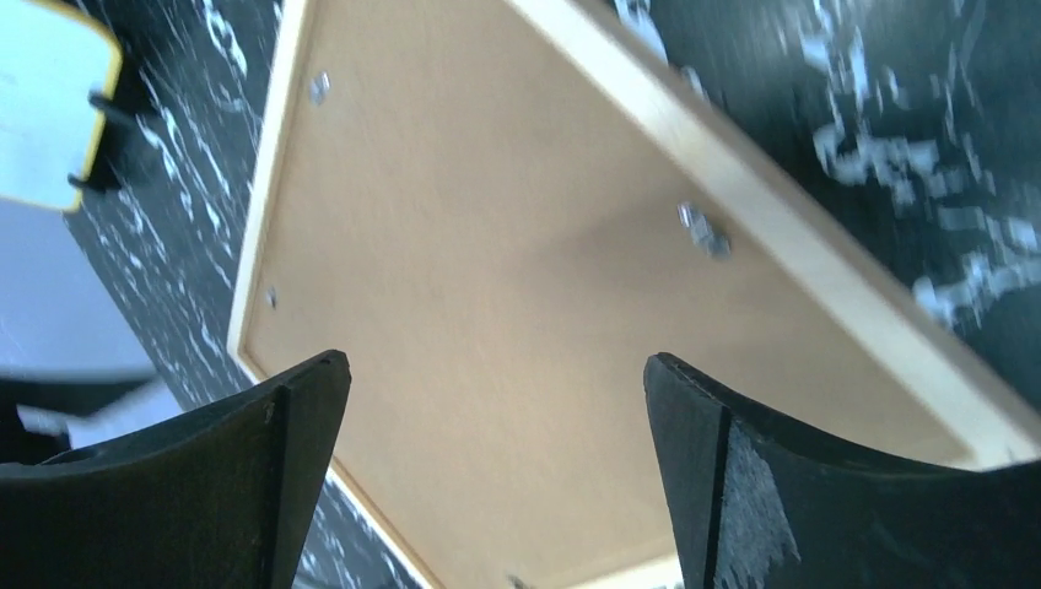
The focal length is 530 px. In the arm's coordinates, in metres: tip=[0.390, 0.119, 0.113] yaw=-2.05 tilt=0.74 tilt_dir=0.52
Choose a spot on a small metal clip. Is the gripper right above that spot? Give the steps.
Small metal clip: pixel (710, 239)
Where the gripper would land: (637, 256)
Gap right in the image ≈ 0.026 m
Gap up in the image ≈ 0.012 m
Image right, in the arm's axes = (cos(yaw), sin(yaw)) = (cos(-2.05), sin(-2.05)) = (-0.461, -0.887)
Image up, in the arm's axes = (-sin(yaw), cos(yaw)) = (0.887, -0.461)
Move = gap right · image right + gap up · image up = 0.026 · (-0.461, -0.887) + 0.012 · (0.887, -0.461) = (-0.001, -0.029) m
New position = tip + move = (0.390, 0.119) + (-0.001, -0.029) = (0.389, 0.090) m
Length of the move = √((-0.001)² + (-0.029)²) = 0.029 m
Lined up (within 0.02 m)? 0.029 ≥ 0.02, so no
